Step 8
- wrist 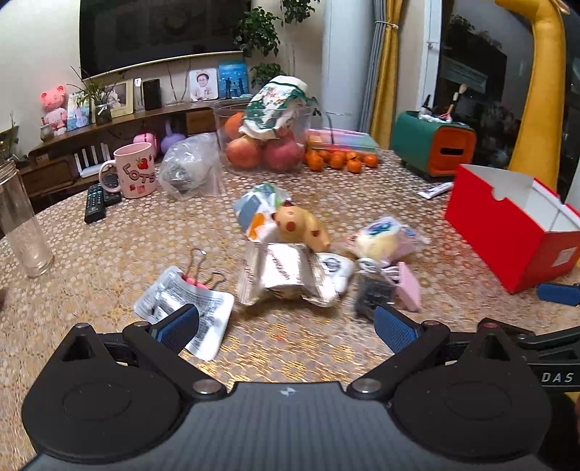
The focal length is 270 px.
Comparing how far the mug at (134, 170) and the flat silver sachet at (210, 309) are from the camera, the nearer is the flat silver sachet.
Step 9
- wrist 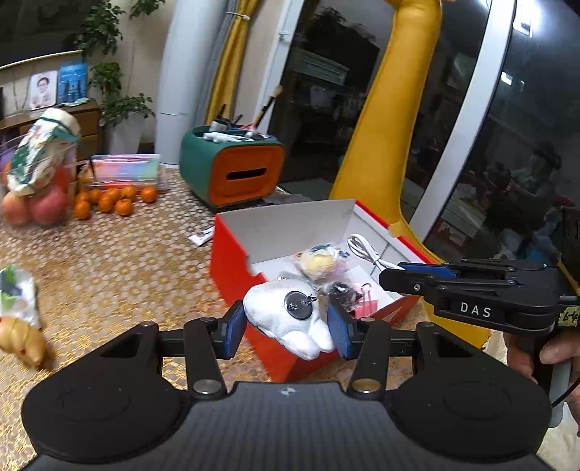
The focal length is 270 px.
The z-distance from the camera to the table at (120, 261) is thirty-seven centimetres.
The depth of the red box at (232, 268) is thirty-three centimetres.
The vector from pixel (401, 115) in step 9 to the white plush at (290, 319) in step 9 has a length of fifty-eight centimetres.
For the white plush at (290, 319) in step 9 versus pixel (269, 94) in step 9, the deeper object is pixel (269, 94) in step 9.
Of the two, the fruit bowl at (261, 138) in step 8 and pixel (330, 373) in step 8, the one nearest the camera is pixel (330, 373) in step 8.
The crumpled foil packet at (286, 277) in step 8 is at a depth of twenty-eight centimetres.
